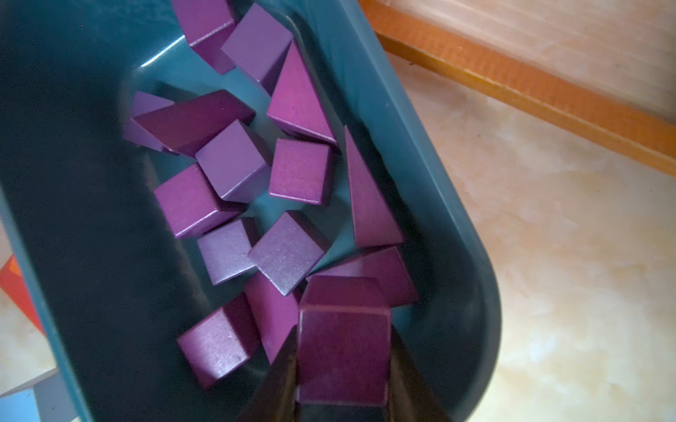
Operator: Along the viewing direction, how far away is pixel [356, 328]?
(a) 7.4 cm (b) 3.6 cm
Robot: (a)
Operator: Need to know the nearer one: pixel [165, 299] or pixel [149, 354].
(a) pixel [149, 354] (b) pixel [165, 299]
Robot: (a)
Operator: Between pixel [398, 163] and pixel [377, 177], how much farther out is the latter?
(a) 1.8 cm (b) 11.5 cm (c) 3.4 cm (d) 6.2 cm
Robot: (c)
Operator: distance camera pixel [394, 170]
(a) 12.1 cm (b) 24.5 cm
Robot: (a)
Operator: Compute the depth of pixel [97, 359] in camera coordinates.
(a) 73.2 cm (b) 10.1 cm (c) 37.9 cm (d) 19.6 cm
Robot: (b)
